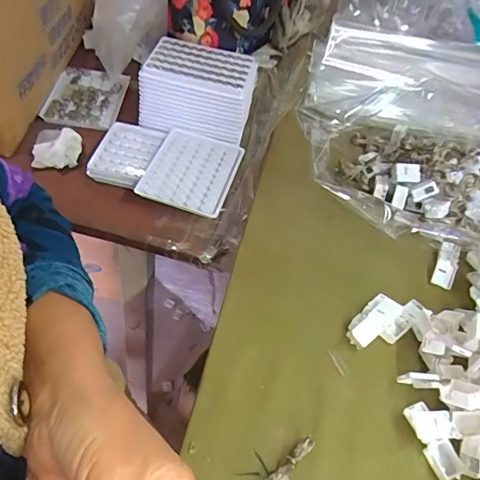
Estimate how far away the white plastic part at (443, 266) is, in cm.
45.5
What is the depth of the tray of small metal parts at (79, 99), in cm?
61.1
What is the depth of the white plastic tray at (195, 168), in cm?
52.7
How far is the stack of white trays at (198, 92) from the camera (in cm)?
57.1
